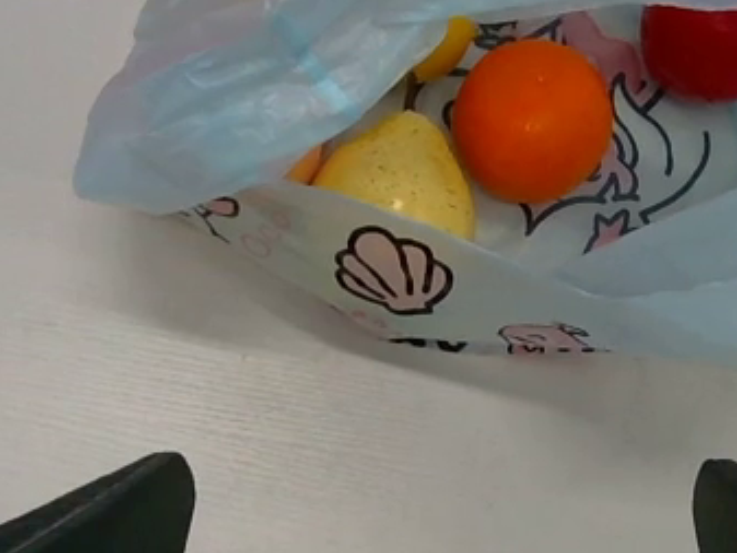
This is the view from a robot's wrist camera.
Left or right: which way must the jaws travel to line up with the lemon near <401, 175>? left
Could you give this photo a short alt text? Colourful fruit in a printed plastic bag
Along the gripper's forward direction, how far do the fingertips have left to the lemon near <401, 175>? 20.6 cm
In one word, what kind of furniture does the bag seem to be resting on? table
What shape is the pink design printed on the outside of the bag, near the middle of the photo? a scallop seashell
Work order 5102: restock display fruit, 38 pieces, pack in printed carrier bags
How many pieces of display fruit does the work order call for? 38 pieces
